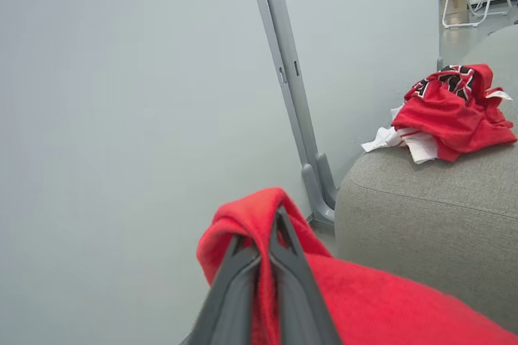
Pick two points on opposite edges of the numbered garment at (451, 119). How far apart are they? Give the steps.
Actual size ≈ 12.9 cm
Endpoints: (437, 72), (462, 154)
Apparent size = √((462 - 437)² + (154 - 72)²) = 86 px
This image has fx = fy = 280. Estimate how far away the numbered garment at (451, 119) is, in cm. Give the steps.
Distance from the camera = focal length × actual size / apparent size = 280 × 12.9 / 86 = 42.0 cm
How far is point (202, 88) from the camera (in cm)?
55.6
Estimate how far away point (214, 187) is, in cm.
61.9
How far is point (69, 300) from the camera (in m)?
0.464
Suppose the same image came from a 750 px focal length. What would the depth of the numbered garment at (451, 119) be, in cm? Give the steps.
Distance from the camera = focal length × actual size / apparent size = 750 × 12.9 / 86 = 112.5 cm
